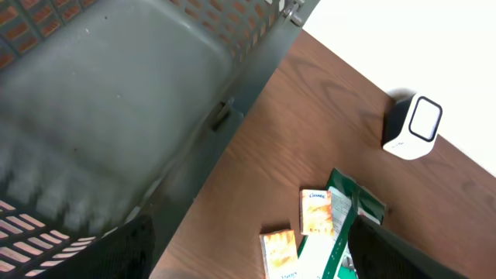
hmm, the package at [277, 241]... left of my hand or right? right
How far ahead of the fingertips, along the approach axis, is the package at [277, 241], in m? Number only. 0.209
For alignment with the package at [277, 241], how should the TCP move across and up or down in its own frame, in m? right: 0.043 and down: 0.240
